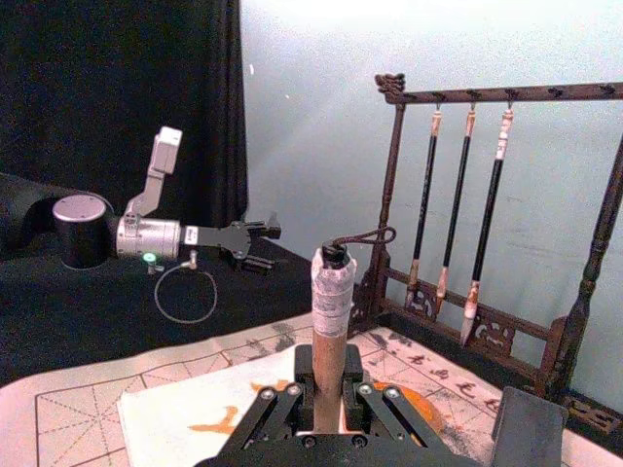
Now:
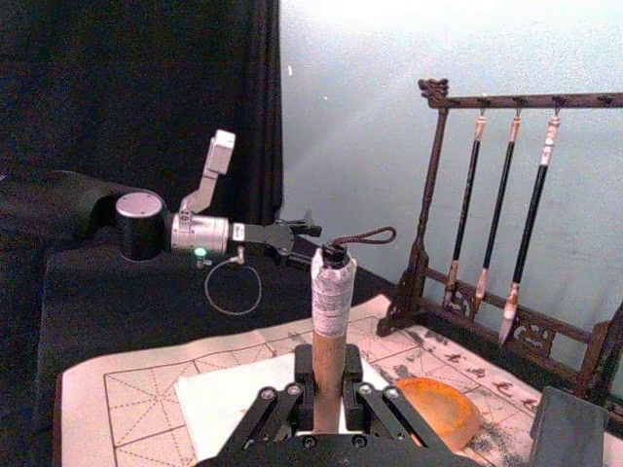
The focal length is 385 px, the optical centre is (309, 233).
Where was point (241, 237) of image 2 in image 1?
[194, 241]
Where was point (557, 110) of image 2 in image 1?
[510, 103]
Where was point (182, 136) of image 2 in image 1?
[138, 137]
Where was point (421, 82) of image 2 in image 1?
[377, 77]
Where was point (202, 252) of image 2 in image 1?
[152, 257]
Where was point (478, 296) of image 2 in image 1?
[439, 295]
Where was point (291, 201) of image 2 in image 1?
[256, 203]
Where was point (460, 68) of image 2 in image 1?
[418, 65]
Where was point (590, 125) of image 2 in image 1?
[543, 120]
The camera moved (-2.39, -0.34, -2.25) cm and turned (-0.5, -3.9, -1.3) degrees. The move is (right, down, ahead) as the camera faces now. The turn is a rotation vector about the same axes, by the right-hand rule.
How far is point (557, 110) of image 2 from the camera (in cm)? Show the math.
Same point in image 1: (510, 103)
Lens distortion: small
Corrected for the turn = (510, 103) rotated by (0.5, 3.9, 1.3) degrees = (548, 99)
Disparity in y = 99 - 110 = -11 px
Pixels from centre = 99 - 233 = -134 px
Depth = (focal length · move down - pixels from centre · move ahead) / disparity = (385 · (-0.34) - (-134) · (-2.25)) / (-11) = (-130.9 - 301.5) / (-11) = -432.4 / (-11) = 39.3 cm
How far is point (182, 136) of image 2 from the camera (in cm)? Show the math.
Same point in image 1: (138, 137)
Lens distortion: small
Corrected for the turn = (138, 137) rotated by (0.5, 3.9, 1.3) degrees = (170, 133)
Disparity in x = 170 - 182 = -12 px
Pixels from centre = 170 - 309 = -139 px
Depth = (focal length · move right - pixels from centre · move ahead) / disparity = (385 · (-2.39) - (-139) · (-2.25)) / (-12) = (-920.15 - 312.75) / (-12) = -1232.9 / (-12) = 102.7 cm
